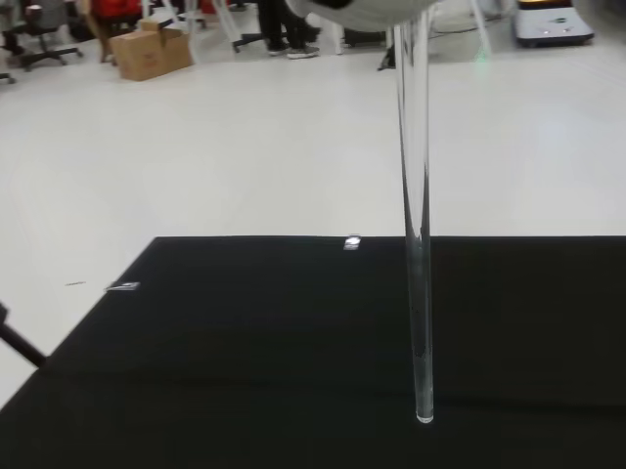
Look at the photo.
The point at (204, 234) has a depth from the camera of 8.3 ft.
The camera sees the point at (288, 215) at a depth of 8.6 ft.
The z-distance from the camera to the point at (335, 183) is 9.3 ft.
Of the point at (62, 174) and the point at (525, 57), the one in front from the camera's view is the point at (62, 174).
Compared with the point at (308, 315), the point at (497, 153) is farther from the lens by 7.0 ft.
The point at (335, 183) and the point at (308, 315) are 6.9 ft apart.
Going straight from the point at (497, 153) to the point at (525, 57) covers 5.9 ft.
